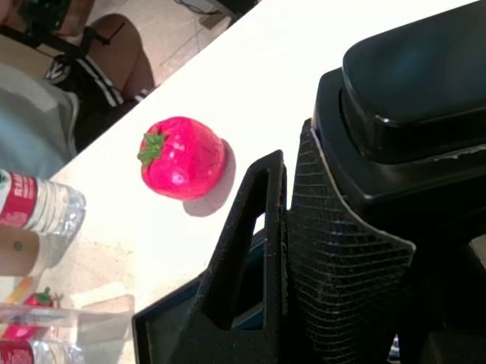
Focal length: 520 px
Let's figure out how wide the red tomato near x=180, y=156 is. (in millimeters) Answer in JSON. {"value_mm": 79}
